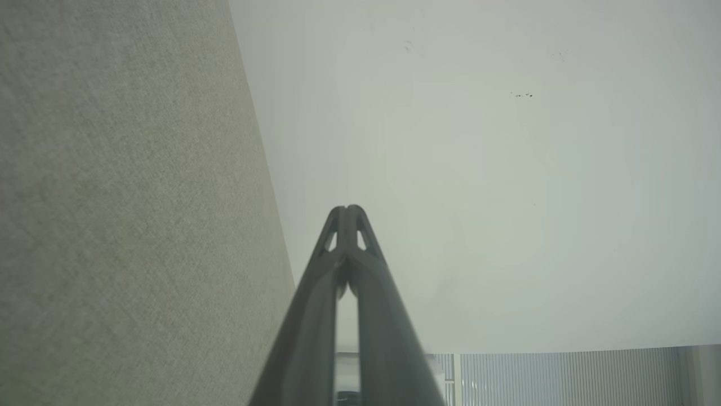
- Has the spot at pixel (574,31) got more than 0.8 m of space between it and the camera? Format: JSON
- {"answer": false}
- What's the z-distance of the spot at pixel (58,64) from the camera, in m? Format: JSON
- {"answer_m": 0.119}
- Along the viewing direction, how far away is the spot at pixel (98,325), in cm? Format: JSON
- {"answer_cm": 14.3}
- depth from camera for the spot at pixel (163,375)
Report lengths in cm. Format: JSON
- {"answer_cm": 19.0}
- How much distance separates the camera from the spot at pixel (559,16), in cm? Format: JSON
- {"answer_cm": 48.3}
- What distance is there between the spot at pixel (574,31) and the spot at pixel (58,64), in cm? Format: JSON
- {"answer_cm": 70.6}
